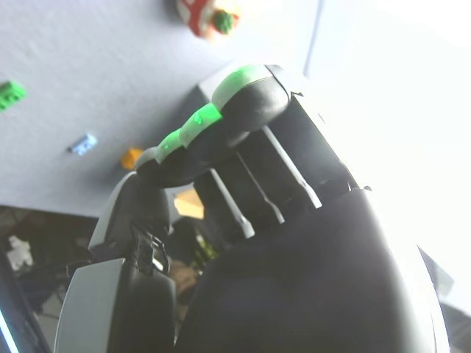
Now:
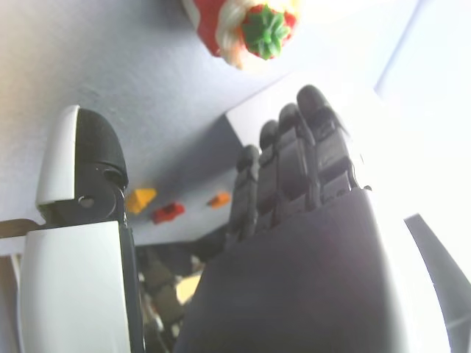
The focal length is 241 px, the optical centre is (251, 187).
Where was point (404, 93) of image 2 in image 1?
[322, 76]
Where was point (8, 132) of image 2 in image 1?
[66, 83]
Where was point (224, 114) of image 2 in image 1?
[197, 84]
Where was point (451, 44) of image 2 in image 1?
[342, 38]
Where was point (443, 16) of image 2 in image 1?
[334, 20]
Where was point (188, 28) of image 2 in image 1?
[179, 22]
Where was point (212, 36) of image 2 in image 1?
[196, 24]
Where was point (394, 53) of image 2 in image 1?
[310, 47]
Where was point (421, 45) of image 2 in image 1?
[325, 40]
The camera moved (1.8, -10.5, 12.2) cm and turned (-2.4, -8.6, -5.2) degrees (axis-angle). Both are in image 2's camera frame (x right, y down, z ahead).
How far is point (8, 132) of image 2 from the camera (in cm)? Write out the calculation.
Match in image 1: (66, 83)
Lens distortion: too large to triangulate
Estimated depth: about 16.5 cm
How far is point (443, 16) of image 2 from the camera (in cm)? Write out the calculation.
Match in image 1: (334, 20)
Lens distortion: too large to triangulate
Estimated depth: about 27.4 cm
